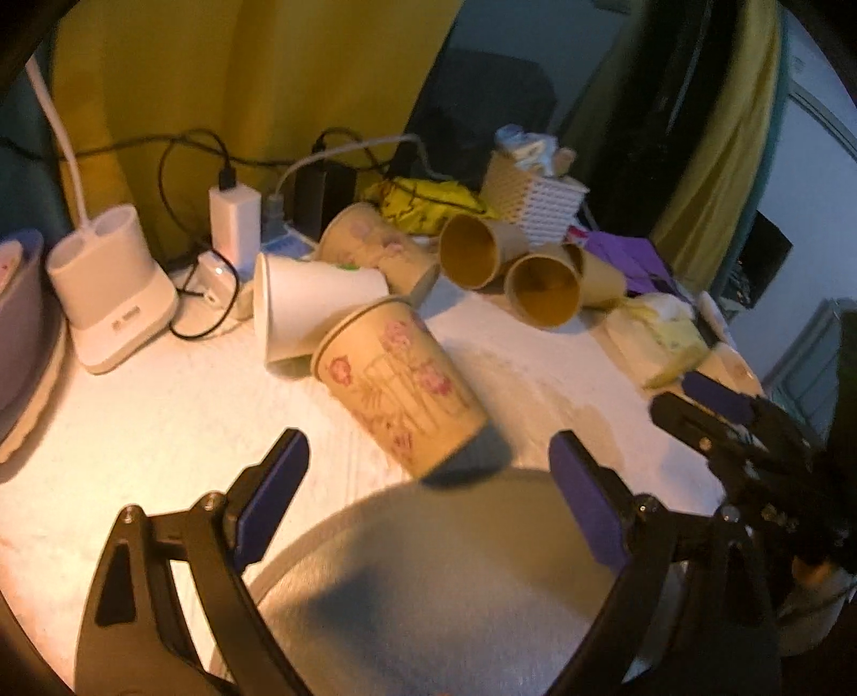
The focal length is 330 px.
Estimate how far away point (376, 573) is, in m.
0.13
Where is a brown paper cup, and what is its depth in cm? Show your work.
Position in the image: (379, 361)
Edge pixels: (344, 319), (453, 453)
Size in the image = √((453 - 344)² + (453 - 319)²) = 173 px
Real size ≈ 8.5 cm
Depth = focal length · real size / size in the image = 330 · 8.5 / 173 = 16.2 cm
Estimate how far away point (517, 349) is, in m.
0.28
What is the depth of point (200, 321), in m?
0.21
